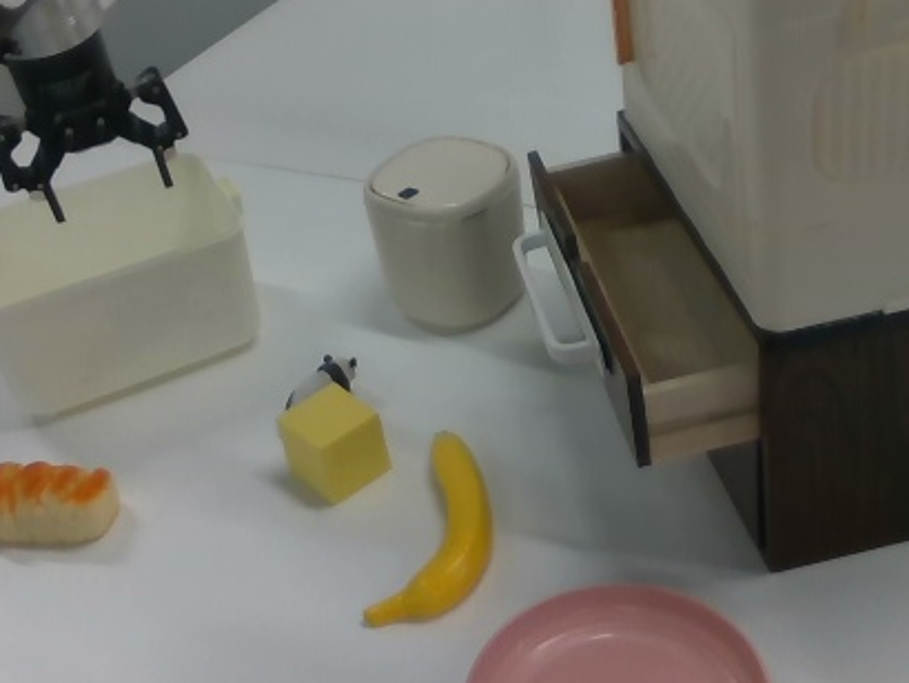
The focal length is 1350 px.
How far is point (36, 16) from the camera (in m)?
0.983
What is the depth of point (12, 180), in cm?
109.2
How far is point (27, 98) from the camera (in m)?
1.046
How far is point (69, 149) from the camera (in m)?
1.096
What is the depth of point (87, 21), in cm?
101.5
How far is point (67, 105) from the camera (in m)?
1.043
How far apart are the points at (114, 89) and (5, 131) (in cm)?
9.1
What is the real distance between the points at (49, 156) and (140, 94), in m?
0.088
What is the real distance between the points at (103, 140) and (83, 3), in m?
0.134
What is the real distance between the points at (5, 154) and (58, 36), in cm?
12.8
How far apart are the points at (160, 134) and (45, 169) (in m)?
0.097
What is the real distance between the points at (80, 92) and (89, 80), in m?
0.011
